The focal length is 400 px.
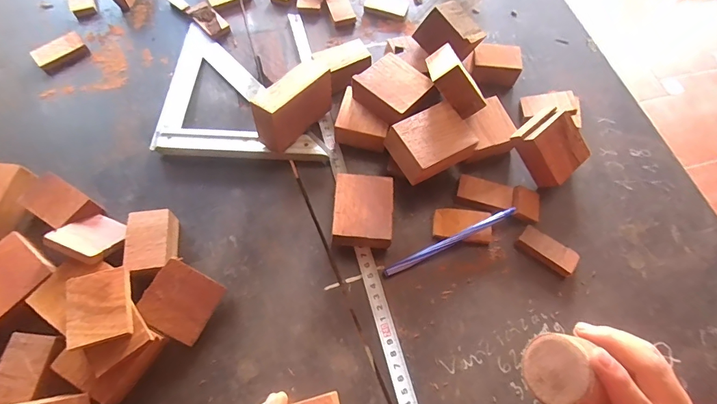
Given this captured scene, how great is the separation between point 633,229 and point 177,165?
1.529 ft

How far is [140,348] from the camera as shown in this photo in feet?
0.993

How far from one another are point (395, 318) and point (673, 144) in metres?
1.744

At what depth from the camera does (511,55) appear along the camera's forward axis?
1.472ft

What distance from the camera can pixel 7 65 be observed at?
1.516 feet

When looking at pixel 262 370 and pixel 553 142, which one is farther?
pixel 553 142

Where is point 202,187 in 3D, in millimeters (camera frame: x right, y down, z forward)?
(-158, -15, 401)

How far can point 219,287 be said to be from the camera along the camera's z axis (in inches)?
13.77

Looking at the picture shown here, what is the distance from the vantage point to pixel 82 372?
301mm

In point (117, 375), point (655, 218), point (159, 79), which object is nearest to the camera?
point (117, 375)

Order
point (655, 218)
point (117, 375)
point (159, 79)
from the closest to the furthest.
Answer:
1. point (117, 375)
2. point (655, 218)
3. point (159, 79)

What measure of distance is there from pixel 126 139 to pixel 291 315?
26.4cm

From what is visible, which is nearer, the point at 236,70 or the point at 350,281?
the point at 350,281

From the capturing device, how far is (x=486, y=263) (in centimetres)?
37.6

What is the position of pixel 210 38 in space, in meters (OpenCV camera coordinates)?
(-0.181, -0.200, 0.483)

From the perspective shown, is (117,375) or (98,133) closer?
(117,375)

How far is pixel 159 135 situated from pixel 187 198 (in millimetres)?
76

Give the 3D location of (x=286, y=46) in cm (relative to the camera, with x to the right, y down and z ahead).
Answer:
(-8.8, -19.1, 48.5)

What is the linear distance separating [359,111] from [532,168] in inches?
7.23

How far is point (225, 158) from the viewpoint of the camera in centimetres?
40.9

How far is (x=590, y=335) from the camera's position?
29.0cm

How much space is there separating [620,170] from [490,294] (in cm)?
20.5

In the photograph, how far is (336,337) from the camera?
344mm
